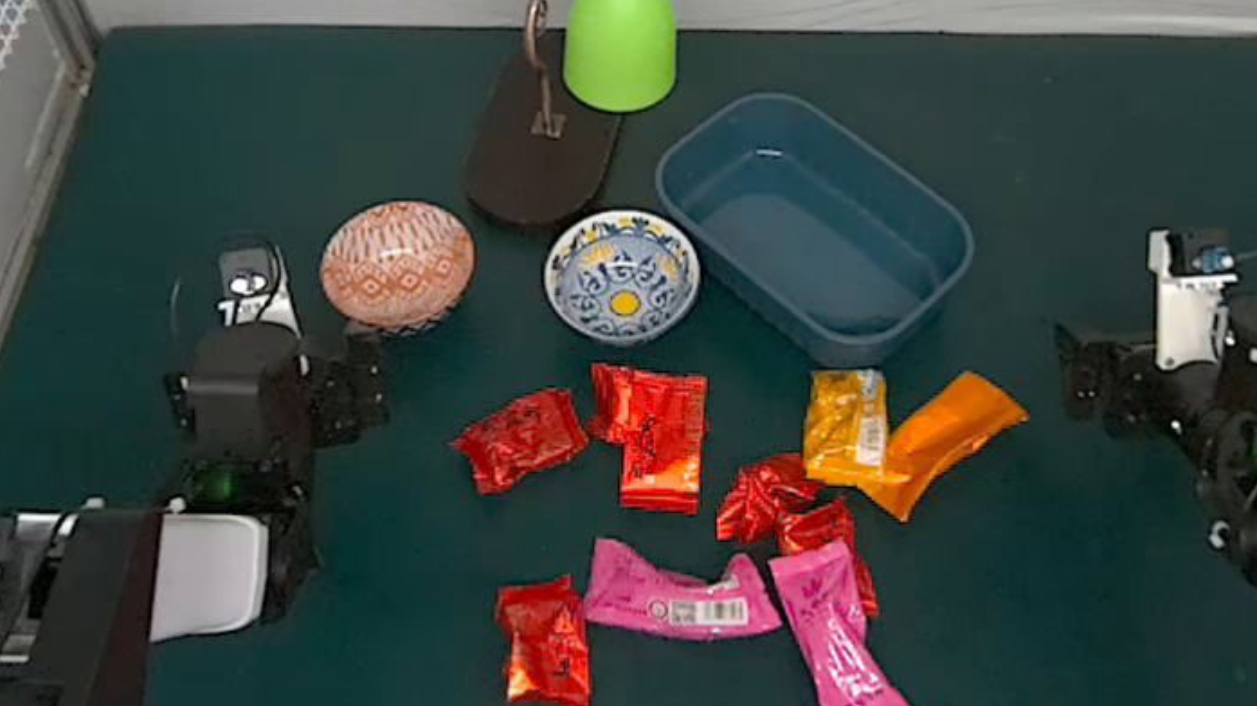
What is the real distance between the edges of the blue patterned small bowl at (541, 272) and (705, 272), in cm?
12.8
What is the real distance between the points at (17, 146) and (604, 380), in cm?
60.8
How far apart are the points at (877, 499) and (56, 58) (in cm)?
85.9
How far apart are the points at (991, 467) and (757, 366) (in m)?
0.19
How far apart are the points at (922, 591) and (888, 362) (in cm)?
17.6
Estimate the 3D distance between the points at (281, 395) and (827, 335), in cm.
40.6
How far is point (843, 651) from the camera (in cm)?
83.8
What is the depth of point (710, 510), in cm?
92.9
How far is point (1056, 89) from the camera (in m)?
1.22
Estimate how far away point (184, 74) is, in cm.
120.6
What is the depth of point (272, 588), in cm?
71.7
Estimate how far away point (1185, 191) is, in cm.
115.1
